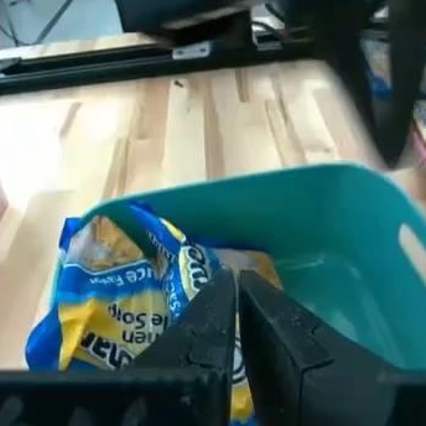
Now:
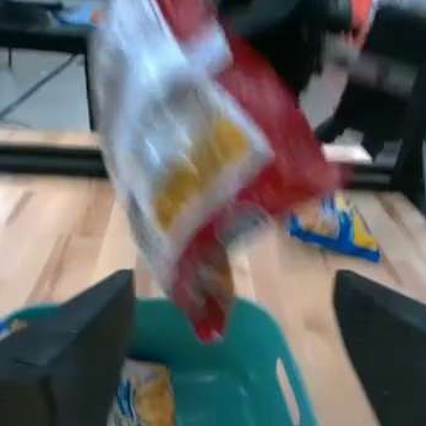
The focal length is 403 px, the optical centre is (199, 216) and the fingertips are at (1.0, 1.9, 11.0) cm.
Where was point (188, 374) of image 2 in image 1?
[291, 260]
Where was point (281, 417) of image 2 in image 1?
[413, 291]
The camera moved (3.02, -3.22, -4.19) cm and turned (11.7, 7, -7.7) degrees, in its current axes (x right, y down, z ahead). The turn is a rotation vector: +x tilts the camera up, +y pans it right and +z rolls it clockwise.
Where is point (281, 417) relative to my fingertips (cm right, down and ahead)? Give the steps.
In image 1: (413, 291)
Lens distortion: small
Corrected for the turn = (413, 291) rotated by (-11.7, -7, 7.7) degrees = (348, 400)
Parallax in x = 348 - 281 = 67 px
Pixels from centre = 348 - 199 = 149 px
Depth = (focal length × move right - pixels from centre × move ahead) / parallax = (403 × 3.02 - 149 × (-4.19)) / 67 = (1217.06 - (-624.31)) / 67 = 1841.37 / 67 = 27.5 cm
Right of the camera ≈ 5.7 cm
Down from the camera ≈ 13.9 cm
From the fingertips = (right, down, depth) - fingertips = (5.7, 13.9, 27.5) - (1.0, 1.9, 11.0) = (4.7, 12.0, 16.5) cm
If I closed now, would that point be between the fingertips? no
